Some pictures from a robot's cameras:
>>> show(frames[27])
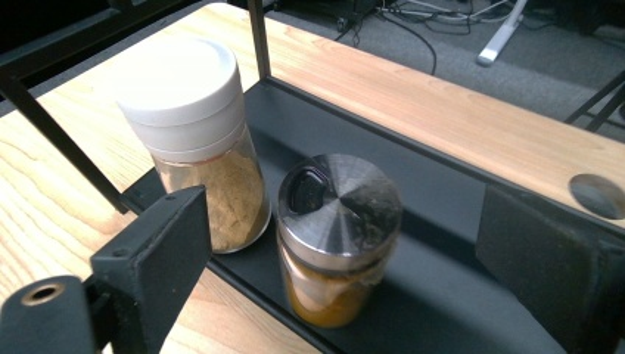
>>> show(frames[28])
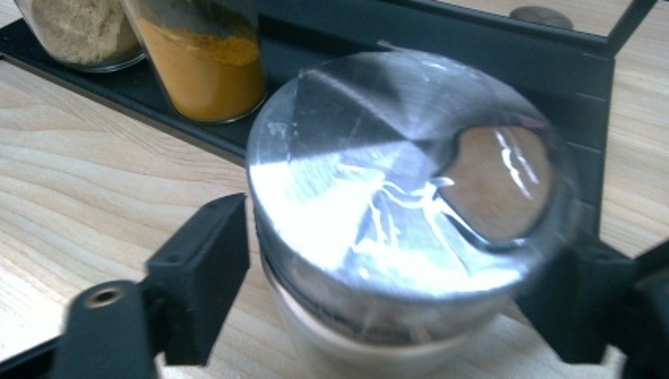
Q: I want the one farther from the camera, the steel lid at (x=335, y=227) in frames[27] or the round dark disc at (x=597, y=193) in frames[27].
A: the round dark disc
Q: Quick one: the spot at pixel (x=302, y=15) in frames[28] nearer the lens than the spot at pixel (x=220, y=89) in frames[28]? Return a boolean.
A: false
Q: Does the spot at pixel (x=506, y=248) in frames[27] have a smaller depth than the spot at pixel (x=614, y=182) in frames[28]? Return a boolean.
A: true
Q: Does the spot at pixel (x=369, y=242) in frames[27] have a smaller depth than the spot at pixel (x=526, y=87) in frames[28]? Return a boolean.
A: true
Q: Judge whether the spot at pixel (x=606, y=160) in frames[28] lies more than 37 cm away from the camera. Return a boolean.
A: false
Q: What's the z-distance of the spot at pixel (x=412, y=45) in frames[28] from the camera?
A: 22.2 cm
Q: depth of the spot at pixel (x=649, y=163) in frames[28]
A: 17.9 cm
